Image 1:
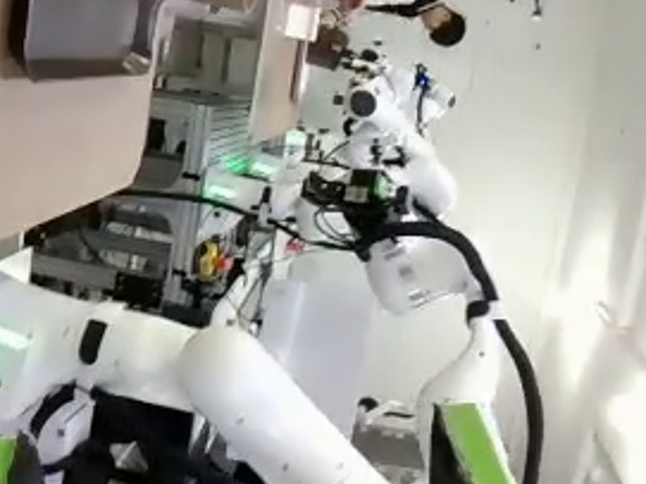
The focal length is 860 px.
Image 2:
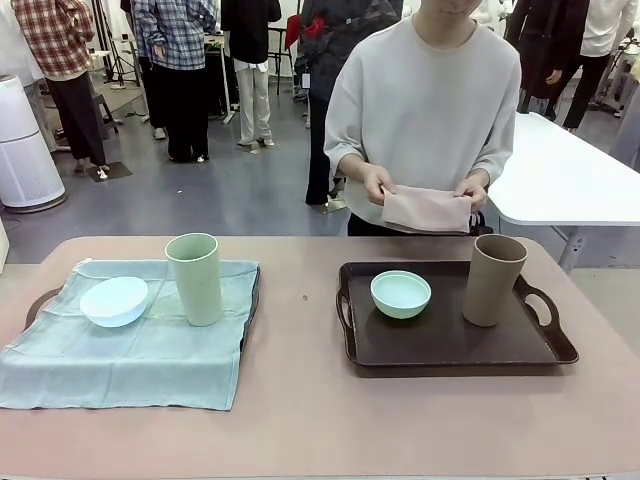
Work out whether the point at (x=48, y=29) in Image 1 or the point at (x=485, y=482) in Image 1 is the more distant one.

The point at (x=48, y=29) in Image 1

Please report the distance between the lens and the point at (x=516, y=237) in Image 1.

5.33 m

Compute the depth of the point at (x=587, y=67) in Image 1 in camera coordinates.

5.16 m

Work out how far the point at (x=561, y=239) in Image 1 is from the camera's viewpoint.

5.36 m

